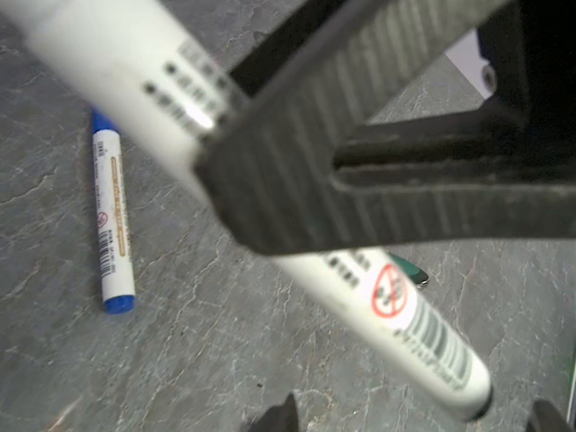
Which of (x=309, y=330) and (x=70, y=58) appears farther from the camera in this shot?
(x=309, y=330)

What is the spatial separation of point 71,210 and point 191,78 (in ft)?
0.82

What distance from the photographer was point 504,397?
1.095 ft

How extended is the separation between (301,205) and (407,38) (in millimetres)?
23

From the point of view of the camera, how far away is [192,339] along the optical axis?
274mm

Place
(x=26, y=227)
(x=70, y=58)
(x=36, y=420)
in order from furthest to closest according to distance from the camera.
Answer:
(x=26, y=227), (x=36, y=420), (x=70, y=58)

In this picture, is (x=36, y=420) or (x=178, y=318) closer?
(x=36, y=420)

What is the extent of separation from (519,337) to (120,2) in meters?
0.41

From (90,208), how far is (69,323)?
61 millimetres

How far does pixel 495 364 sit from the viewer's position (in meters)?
0.34

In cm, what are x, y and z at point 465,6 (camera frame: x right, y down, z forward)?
(2.0, -2.2, 4.4)

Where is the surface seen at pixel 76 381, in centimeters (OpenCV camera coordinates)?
(-9.6, 7.4, 24.9)

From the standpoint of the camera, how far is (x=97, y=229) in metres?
0.28

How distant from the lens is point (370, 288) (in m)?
0.07

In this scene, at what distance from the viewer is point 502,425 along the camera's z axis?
0.32m

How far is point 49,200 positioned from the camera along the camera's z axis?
28.0cm

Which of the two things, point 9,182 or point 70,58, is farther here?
point 9,182

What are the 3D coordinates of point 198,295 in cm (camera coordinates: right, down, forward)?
(-4.8, 4.3, 28.6)

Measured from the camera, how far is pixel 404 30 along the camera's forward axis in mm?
46

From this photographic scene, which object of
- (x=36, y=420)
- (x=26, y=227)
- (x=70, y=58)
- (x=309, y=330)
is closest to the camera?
(x=70, y=58)

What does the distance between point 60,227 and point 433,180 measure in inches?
10.18

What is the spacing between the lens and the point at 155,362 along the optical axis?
0.864 ft
